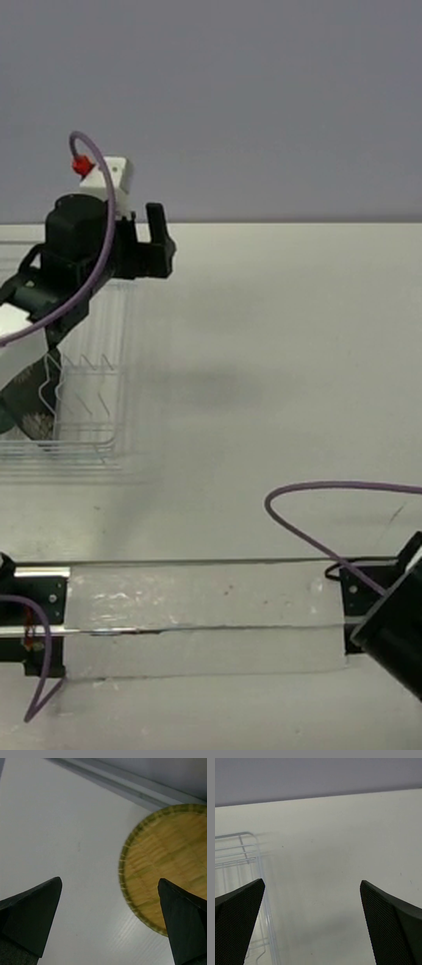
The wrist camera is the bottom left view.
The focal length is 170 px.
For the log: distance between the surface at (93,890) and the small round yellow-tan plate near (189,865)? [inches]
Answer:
6.9 in
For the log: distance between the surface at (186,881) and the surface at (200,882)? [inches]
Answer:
0.7 in
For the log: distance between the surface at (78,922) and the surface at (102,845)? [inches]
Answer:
6.4 in
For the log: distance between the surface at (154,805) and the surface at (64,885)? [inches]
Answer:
9.4 in
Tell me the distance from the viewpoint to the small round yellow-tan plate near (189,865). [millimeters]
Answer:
217 mm
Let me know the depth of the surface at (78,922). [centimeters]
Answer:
34.5 cm
